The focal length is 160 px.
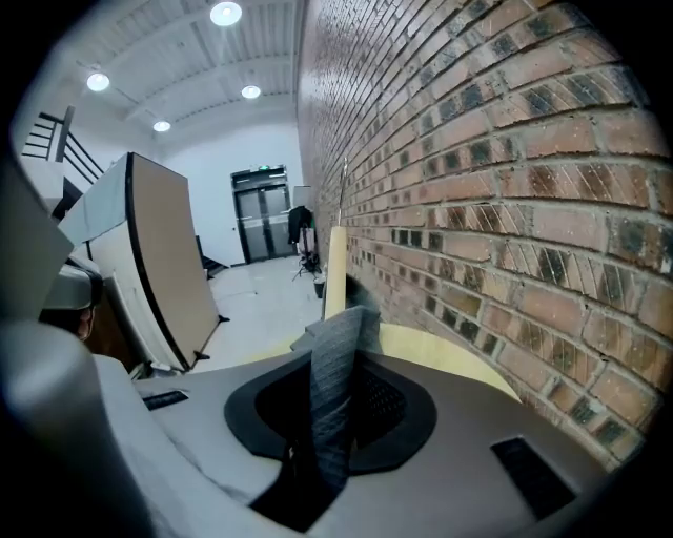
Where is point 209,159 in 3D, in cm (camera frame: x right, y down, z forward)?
(-465.6, -393.8, 424.8)

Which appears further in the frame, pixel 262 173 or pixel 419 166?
pixel 262 173

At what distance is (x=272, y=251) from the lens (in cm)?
569.0

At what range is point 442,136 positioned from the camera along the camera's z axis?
26.7 cm

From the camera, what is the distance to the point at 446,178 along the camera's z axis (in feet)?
0.976

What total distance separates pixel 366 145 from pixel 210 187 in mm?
6591

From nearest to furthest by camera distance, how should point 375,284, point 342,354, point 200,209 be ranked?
point 342,354
point 375,284
point 200,209

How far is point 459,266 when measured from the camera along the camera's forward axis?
1.031 ft

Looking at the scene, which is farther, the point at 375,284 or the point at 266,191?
the point at 266,191

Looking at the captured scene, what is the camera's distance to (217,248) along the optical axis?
5.217m

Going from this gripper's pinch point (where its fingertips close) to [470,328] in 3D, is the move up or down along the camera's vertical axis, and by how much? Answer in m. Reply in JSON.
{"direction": "down", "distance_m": 0.090}

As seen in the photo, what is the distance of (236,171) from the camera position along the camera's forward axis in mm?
4625

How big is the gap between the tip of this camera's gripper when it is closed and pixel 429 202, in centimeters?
42.6

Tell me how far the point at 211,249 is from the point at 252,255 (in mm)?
1694

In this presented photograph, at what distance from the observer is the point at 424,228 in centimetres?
40.9

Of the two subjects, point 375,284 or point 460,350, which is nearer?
point 460,350

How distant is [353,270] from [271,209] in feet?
17.079

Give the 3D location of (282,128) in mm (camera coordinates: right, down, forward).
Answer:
(-1932, -4903, 4453)

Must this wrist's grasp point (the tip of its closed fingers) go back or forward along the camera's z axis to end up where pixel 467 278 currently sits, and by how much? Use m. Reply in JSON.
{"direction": "forward", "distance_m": 0.188}

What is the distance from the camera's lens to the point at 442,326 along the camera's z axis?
0.381 meters

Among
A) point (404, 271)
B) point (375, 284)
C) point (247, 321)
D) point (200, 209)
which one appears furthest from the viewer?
point (200, 209)

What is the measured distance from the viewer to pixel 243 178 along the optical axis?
4765mm

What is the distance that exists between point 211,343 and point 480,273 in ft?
7.297

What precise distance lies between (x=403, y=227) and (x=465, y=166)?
27.6cm

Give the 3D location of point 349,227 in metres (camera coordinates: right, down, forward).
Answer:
(0.090, -0.270, 1.084)

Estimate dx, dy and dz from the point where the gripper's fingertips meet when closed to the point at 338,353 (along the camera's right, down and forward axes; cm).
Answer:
(0.8, -0.1, -1.8)

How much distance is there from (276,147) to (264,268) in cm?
425.0
